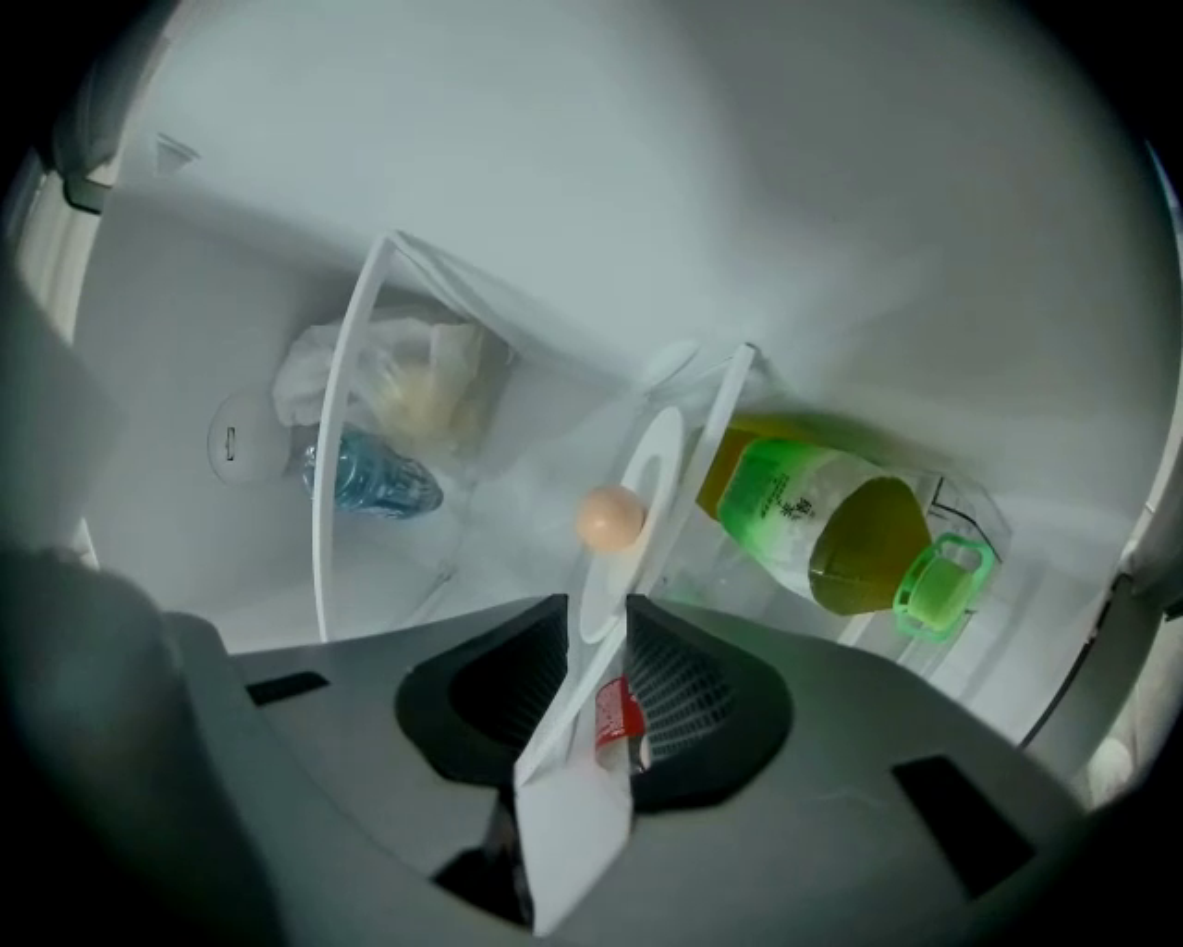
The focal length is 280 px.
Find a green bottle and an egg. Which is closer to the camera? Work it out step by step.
Green bottle: at (832, 526), depth ≈ 11.1 cm
Egg: at (607, 518), depth ≈ 15.6 cm
Depths: 11.1 < 15.6
Closer to the camera: green bottle
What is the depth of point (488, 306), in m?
0.207
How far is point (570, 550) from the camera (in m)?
0.436
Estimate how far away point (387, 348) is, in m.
0.212
